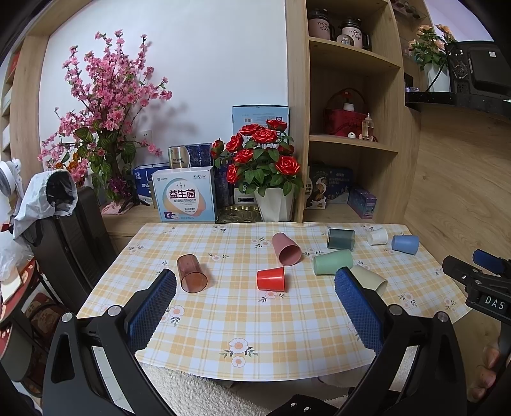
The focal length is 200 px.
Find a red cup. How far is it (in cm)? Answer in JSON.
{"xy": [270, 279], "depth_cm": 45.4}
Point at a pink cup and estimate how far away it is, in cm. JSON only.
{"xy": [284, 256], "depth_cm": 59.0}
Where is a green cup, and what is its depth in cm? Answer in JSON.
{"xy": [327, 263], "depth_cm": 49.9}
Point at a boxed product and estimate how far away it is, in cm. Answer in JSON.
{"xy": [183, 191], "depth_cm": 80.8}
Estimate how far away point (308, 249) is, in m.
0.638
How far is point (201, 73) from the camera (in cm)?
82.2
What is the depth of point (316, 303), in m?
0.434
